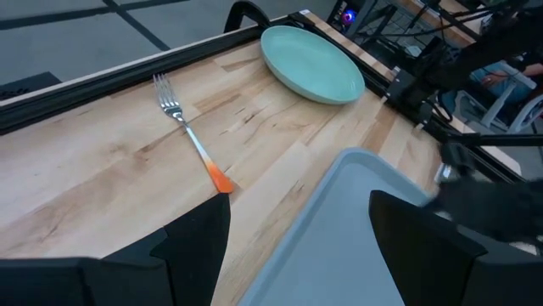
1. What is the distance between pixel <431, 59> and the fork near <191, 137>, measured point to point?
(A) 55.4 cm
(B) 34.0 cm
(A)
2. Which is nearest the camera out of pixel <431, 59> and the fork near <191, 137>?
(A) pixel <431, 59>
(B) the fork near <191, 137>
(B)
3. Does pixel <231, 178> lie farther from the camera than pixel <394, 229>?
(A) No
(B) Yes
(B)
